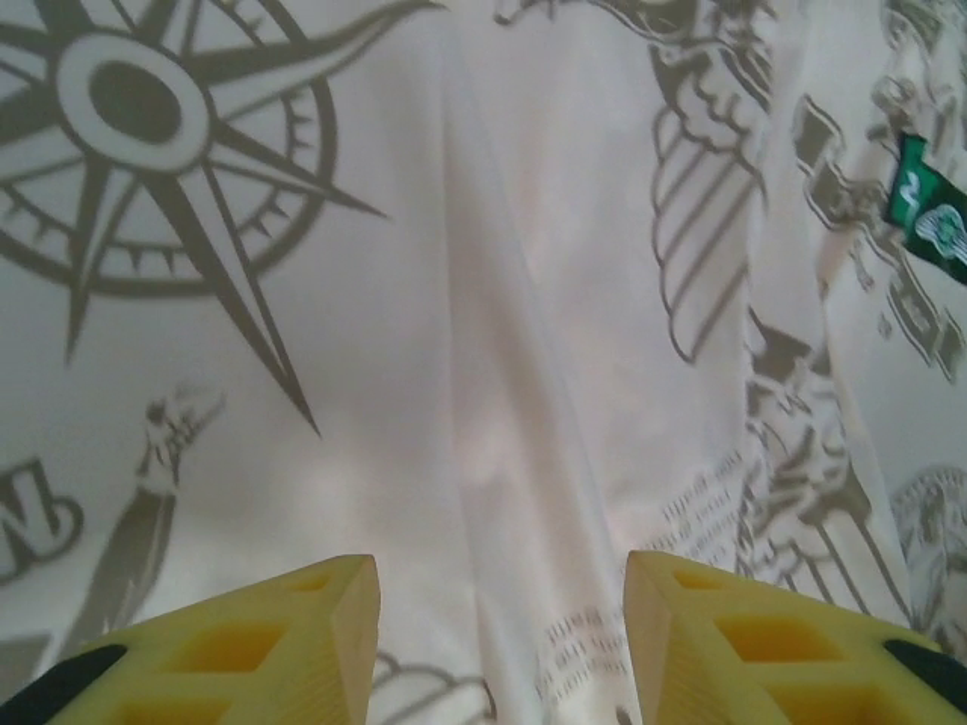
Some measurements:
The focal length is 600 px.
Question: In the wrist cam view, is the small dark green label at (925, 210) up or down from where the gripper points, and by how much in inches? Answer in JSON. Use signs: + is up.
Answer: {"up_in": 1.1}

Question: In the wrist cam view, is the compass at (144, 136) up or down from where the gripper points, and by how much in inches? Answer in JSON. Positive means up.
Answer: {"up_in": 2.5}

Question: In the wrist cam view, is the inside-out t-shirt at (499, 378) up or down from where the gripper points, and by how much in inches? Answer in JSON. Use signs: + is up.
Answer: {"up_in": 0.3}

